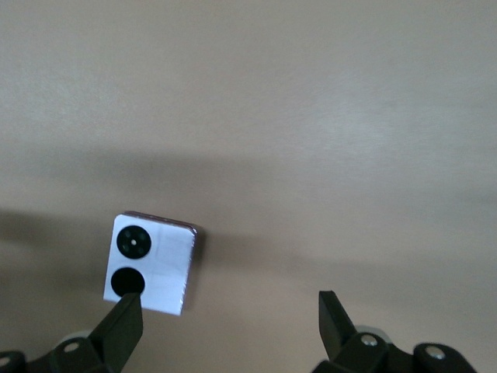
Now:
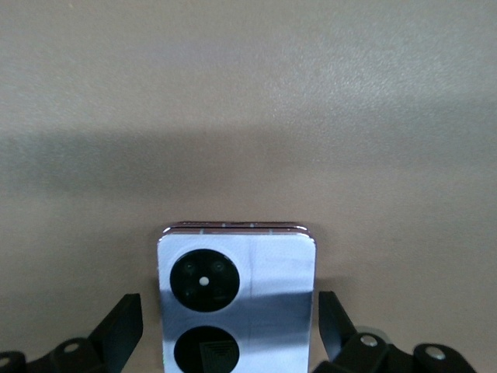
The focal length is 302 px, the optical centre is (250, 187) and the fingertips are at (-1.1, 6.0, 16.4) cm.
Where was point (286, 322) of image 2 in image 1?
[173, 274]
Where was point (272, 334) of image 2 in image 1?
[164, 279]
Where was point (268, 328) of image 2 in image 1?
[162, 275]
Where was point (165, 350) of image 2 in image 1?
[106, 276]
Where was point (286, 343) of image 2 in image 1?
[170, 286]
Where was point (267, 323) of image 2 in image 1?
[162, 272]
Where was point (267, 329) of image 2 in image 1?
[162, 275]
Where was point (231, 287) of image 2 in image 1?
[146, 248]
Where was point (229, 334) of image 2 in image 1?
[141, 274]
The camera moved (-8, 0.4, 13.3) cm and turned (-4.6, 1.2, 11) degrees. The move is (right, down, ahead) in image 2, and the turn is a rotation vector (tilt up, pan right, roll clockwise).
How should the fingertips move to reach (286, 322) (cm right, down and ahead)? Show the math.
In image 1: (173, 274)
Lens distortion: small
Corrected for the turn = (173, 274) rotated by (4.6, -1.2, -11) degrees = (183, 262)
Disparity in x = 183 - 286 = -103 px
Pixels from centre = 183 - 250 = -67 px
Depth = (focal length * move right - pixels from centre * move ahead) / disparity = (302 * (-8) - (-67) * 13.3) / (-103) = (-2416 - (-891.1)) / (-103) = -1524.9 / (-103) = 14.8 cm
Right of the camera = (x - centre x) * depth / focal length = (286 - 250) * 14.8 / 302 = 1.8 cm
Down from the camera = (y - centre y) * depth / focal length = (322 - 187) * 14.8 / 302 = 6.6 cm
Offset = (right, down, depth) - fingertips = (1.8, 6.6, 14.8) - (-1.1, 6.0, 16.4) = (2.9, 0.6, -1.6) cm
Between the fingers? maybe
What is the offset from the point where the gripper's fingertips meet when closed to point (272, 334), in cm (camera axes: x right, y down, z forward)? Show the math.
In image 1: (164, 279)
Lens distortion: small
Corrected for the turn = (164, 279) rotated by (4.6, -1.2, -11) degrees = (176, 269)
Disparity in x = 176 - 272 = -96 px
Pixels from centre = 176 - 250 = -74 px
Depth = (focal length * move right - pixels from centre * move ahead) / disparity = (302 * (-8) - (-74) * 13.3) / (-96) = (-2416 - (-984.2)) / (-96) = -1431.8 / (-96) = 14.9 cm
Right of the camera = (x - centre x) * depth / focal length = (272 - 250) * 14.9 / 302 = 1.1 cm
Down from the camera = (y - centre y) * depth / focal length = (334 - 187) * 14.9 / 302 = 7.3 cm
Offset = (right, down, depth) - fingertips = (1.1, 7.3, 14.9) - (-1.1, 6.0, 16.4) = (2.2, 1.3, -1.5) cm
Between the fingers? maybe
